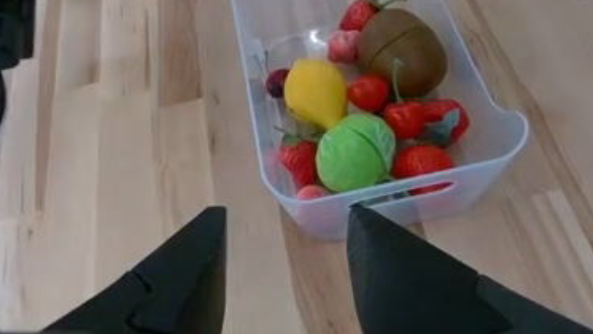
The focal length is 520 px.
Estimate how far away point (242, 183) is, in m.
0.364
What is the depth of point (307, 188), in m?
0.329
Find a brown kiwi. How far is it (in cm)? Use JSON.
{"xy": [396, 35], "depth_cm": 33.3}
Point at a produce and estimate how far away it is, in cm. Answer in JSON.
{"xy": [358, 142], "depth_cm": 30.3}
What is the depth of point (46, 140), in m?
0.421
